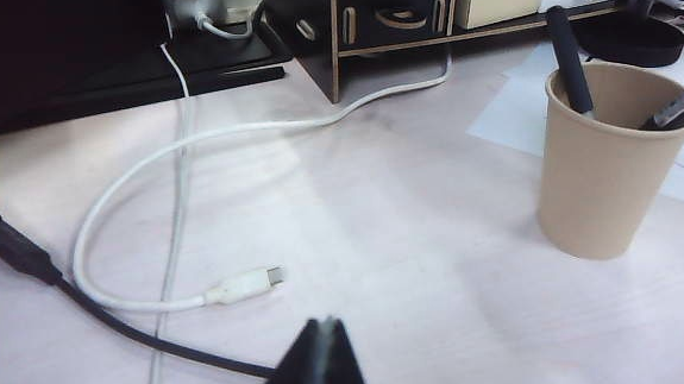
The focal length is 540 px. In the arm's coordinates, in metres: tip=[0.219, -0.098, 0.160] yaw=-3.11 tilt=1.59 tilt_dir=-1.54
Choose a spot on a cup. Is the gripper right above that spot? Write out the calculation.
Cup: at (608, 172)
Spot straight below the gripper: below the image
Gap right in the image ≈ 0.122 m
Gap up in the image ≈ 0.160 m
Image right, in the arm's axes = (cos(yaw), sin(yaw)) = (cos(-3.11), sin(-3.11)) = (-1.000, -0.032)
Image up, in the arm's axes = (-sin(yaw), cos(yaw)) = (0.032, -1.000)
Move = gap right × image right + gap up × image up = 0.122 × (-1.000, -0.032) + 0.160 × (0.032, -1.000) = (-0.117, -0.164) m
New position = tip + move = (0.219, -0.098) + (-0.117, -0.164) = (0.102, -0.262) m
Distance to move = √((-0.117)² + (-0.164)²) = 0.201 m
Lined up (within 0.02 m)? 0.201 ≥ 0.02, so no
